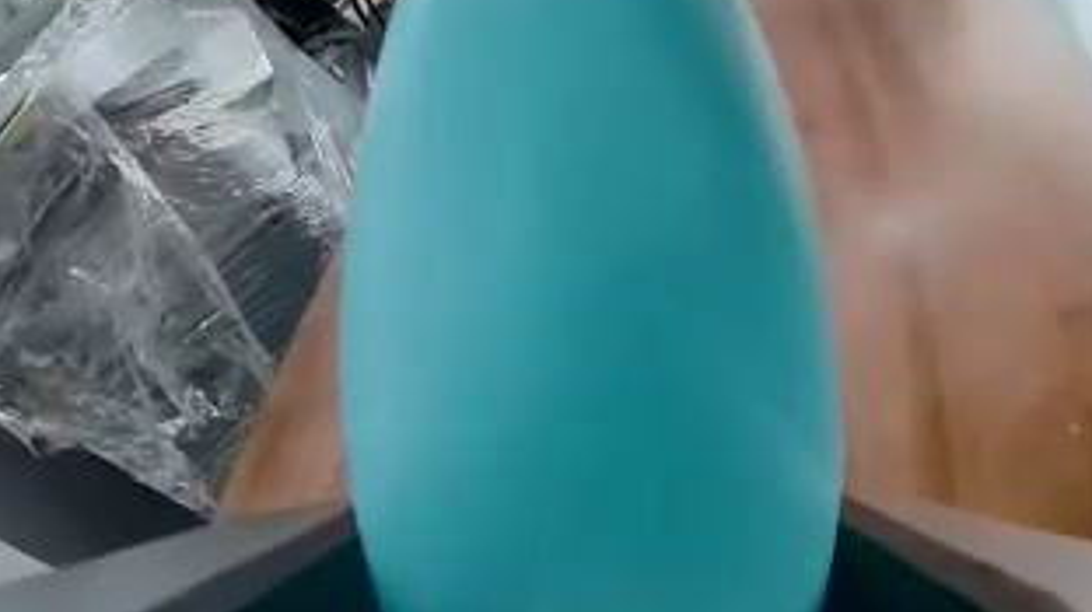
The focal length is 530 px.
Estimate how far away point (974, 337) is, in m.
0.201
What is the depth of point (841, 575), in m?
0.065
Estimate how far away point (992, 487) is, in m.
0.164
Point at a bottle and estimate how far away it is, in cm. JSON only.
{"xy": [589, 326], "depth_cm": 4.9}
